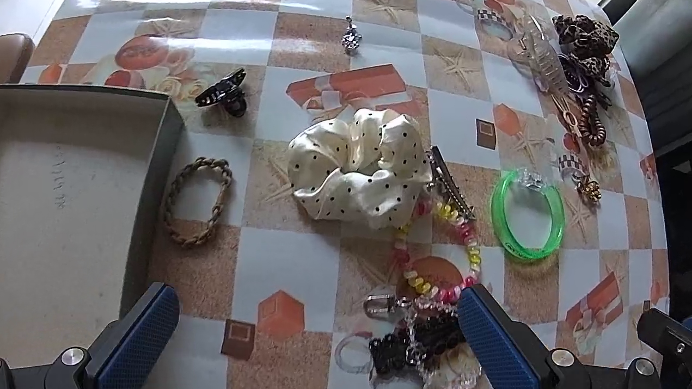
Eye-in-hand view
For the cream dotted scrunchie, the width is 8.8 cm.
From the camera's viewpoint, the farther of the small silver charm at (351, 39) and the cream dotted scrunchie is the small silver charm.
